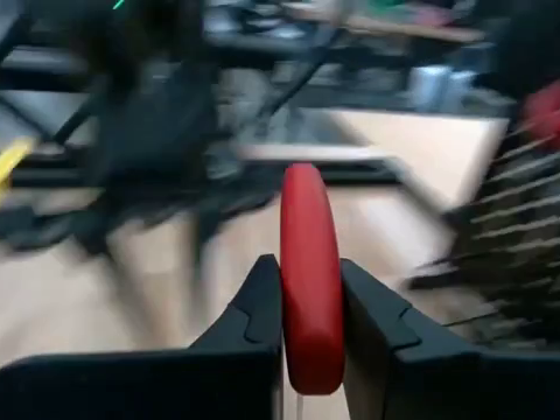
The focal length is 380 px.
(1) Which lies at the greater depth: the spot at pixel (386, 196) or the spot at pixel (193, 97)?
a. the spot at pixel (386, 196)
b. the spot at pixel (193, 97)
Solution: a
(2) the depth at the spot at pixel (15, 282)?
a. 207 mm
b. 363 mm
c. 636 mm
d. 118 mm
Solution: b
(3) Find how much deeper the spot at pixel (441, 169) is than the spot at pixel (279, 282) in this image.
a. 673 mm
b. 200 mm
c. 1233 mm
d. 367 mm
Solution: a
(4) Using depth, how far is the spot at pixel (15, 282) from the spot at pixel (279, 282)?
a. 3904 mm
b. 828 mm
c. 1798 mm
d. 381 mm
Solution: d
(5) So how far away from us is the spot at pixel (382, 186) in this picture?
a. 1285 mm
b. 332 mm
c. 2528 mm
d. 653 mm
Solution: d
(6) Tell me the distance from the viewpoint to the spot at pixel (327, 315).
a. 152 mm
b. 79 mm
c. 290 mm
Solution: b
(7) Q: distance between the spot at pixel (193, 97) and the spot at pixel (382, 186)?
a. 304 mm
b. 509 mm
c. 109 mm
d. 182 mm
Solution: b
